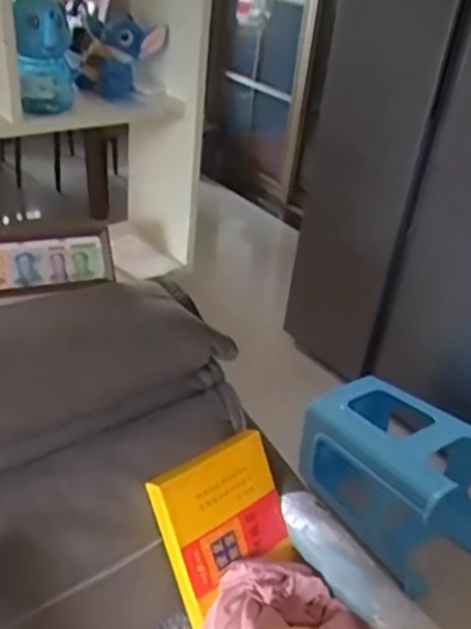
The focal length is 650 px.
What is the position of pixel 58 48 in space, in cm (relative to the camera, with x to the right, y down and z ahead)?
(-28.6, -42.9, 106.4)

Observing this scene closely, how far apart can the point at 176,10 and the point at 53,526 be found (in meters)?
0.938

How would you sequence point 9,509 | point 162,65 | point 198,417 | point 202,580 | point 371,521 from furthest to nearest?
point 371,521, point 162,65, point 198,417, point 202,580, point 9,509

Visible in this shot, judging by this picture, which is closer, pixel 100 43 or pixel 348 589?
pixel 348 589

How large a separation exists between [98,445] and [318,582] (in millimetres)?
437

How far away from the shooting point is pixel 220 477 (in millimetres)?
1080

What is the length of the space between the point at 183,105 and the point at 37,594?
0.910 meters

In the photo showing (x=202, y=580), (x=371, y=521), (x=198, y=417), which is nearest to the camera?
(x=202, y=580)

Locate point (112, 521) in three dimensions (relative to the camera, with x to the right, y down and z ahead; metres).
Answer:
(-0.191, 0.320, 0.995)

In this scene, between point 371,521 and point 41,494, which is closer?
point 41,494

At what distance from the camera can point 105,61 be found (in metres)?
1.233

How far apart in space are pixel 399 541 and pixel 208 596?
1.090 m

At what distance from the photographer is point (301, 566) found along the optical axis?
3.639ft

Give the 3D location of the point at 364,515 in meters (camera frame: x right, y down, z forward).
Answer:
(0.397, 0.623, 2.005)

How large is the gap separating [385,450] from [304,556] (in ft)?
2.526

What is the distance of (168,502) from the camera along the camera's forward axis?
1.015 m

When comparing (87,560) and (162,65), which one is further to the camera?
(162,65)

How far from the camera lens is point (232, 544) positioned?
1.075 meters

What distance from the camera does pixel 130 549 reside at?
1.033 m

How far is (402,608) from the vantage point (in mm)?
1020

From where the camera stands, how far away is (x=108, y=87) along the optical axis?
4.133 ft

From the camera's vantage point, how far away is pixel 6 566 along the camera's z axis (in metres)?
0.921

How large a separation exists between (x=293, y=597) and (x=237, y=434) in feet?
0.945
